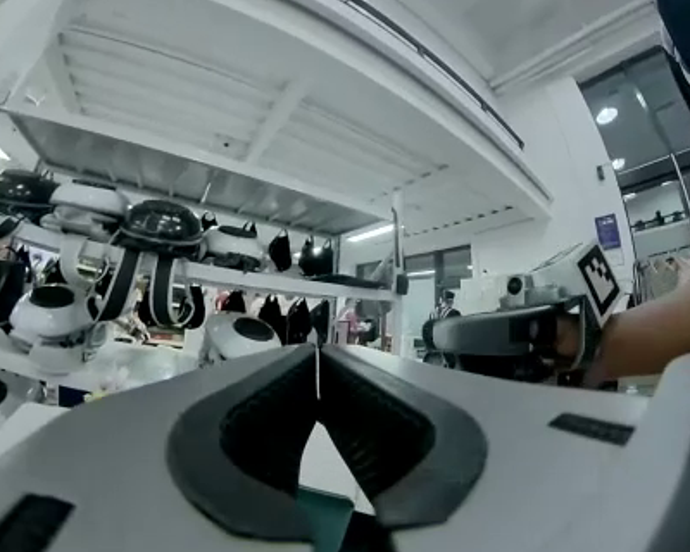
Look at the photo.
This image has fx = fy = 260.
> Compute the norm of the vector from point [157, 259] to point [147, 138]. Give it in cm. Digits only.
45
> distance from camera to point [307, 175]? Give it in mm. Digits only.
2952
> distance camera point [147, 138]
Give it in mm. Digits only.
686
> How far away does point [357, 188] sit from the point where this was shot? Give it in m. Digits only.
3.28
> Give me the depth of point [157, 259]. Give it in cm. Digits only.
70
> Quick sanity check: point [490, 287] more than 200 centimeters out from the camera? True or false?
true
